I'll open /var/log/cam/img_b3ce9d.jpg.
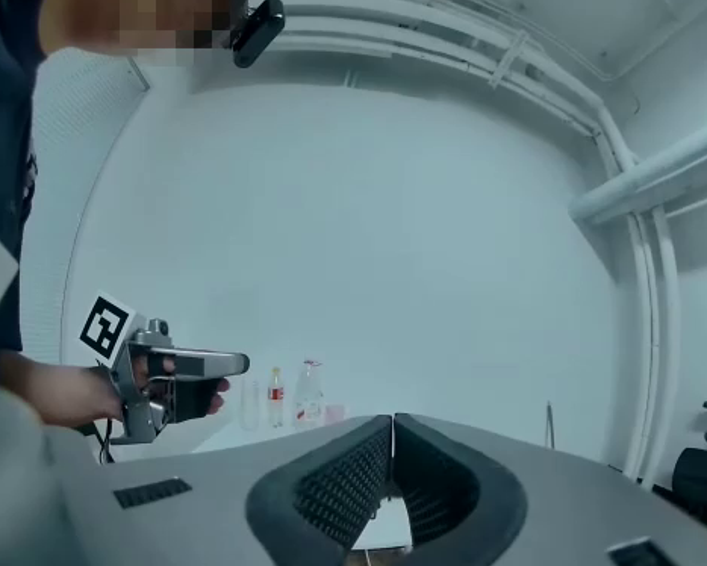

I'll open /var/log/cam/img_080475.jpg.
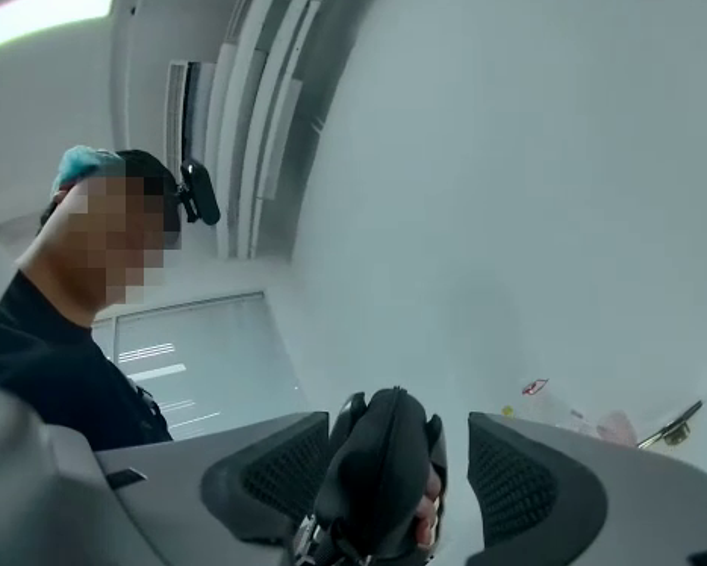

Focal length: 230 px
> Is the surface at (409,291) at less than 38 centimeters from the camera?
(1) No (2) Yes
(1) No
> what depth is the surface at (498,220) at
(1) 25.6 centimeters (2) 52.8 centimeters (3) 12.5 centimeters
(2) 52.8 centimeters
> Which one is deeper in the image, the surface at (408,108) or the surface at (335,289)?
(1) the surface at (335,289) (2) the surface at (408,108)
(1) the surface at (335,289)
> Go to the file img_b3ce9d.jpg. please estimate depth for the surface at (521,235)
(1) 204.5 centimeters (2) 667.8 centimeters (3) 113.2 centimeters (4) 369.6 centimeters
(3) 113.2 centimeters
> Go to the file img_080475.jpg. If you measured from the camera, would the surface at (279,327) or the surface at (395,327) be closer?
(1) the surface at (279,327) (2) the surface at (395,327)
(2) the surface at (395,327)
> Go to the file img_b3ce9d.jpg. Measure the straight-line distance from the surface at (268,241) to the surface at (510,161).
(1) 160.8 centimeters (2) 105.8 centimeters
(1) 160.8 centimeters
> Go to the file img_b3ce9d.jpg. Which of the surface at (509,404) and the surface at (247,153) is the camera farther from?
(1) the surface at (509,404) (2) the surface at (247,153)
(2) the surface at (247,153)
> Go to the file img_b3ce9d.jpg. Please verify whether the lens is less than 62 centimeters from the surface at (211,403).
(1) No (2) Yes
(2) Yes
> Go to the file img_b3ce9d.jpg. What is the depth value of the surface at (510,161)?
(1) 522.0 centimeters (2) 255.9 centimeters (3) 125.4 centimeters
(3) 125.4 centimeters
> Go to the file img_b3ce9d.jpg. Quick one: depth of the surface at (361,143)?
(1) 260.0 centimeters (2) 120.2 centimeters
(2) 120.2 centimeters
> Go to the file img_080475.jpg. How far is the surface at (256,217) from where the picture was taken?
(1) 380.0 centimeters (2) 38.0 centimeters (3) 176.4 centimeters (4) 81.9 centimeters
(3) 176.4 centimeters
